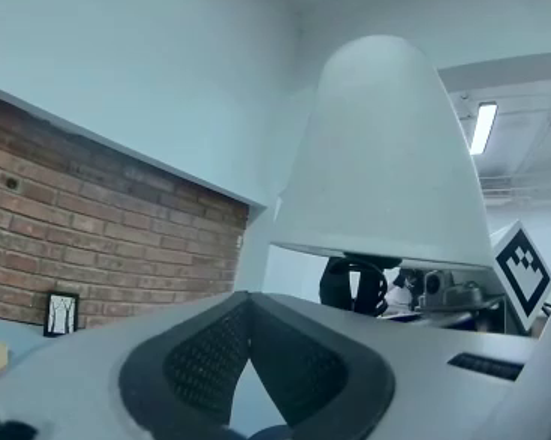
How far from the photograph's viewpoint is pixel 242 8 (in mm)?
973

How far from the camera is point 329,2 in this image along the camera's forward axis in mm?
1356

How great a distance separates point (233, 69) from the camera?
95.8 cm

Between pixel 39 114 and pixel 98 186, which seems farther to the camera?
pixel 98 186

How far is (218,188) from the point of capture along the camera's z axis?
970 millimetres

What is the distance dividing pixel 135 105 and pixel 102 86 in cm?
13.0

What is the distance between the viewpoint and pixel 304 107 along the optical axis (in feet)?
3.942

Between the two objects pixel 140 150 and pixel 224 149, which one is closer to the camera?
pixel 140 150

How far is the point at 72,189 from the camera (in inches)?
23.07

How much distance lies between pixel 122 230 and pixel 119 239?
36 millimetres

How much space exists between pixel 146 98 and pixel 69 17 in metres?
0.402

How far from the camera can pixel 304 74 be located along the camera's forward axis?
1.361 m

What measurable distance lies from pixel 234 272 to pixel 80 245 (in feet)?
2.562

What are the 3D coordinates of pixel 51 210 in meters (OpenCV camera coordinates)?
(-0.722, 0.001, 0.536)

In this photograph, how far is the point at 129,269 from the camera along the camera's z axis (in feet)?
2.556

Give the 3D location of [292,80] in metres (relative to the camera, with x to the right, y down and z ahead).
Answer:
(0.136, -0.958, 1.386)

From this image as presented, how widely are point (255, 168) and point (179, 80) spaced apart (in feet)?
1.845

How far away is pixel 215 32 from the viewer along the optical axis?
847mm

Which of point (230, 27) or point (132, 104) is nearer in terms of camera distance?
point (132, 104)

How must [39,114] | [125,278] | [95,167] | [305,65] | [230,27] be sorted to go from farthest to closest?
[305,65]
[230,27]
[125,278]
[95,167]
[39,114]

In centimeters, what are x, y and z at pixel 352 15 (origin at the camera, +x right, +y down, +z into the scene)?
(61.7, -144.8, 122.8)

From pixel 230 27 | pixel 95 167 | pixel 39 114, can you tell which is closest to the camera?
pixel 39 114

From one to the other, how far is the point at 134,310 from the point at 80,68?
90.6 cm
